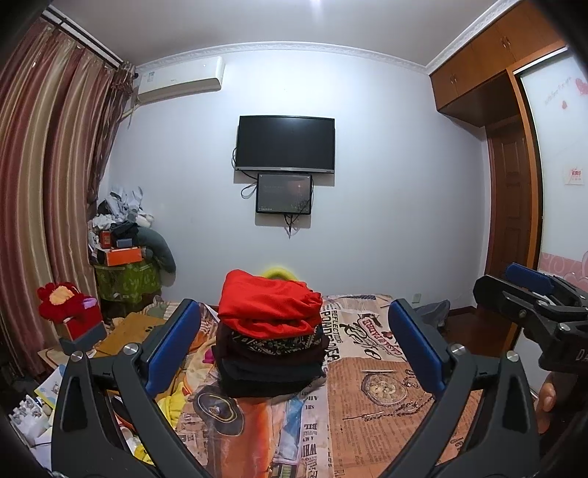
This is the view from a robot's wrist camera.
Question: How far away does the surface at column 313, row 346 sit from the point where this was shot?
1. 0.5 metres
2. 0.8 metres
Answer: 1. 0.5 metres

Question: Now determine: the surface at column 273, row 323 or the surface at column 272, row 124, which is farther from the camera?
1. the surface at column 273, row 323
2. the surface at column 272, row 124
Answer: 2. the surface at column 272, row 124

Question: How far is the surface at column 176, row 225 from the surface at column 273, row 323?
1. 0.7 metres
2. 5.8 metres
3. 1.5 metres
4. 2.9 metres
Answer: 3. 1.5 metres

Question: Which is more close to camera, the surface at column 230, row 240 or the surface at column 389, row 398?
1. the surface at column 389, row 398
2. the surface at column 230, row 240
Answer: 1. the surface at column 389, row 398

Question: What depth would a depth sensor at the camera report for the surface at column 176, row 225?
1. 1.6 metres
2. 0.9 metres
Answer: 1. 1.6 metres

Question: i need the depth for the surface at column 348, row 135
1. 0.4 metres
2. 1.6 metres
3. 0.2 metres
4. 0.8 metres
Answer: 2. 1.6 metres

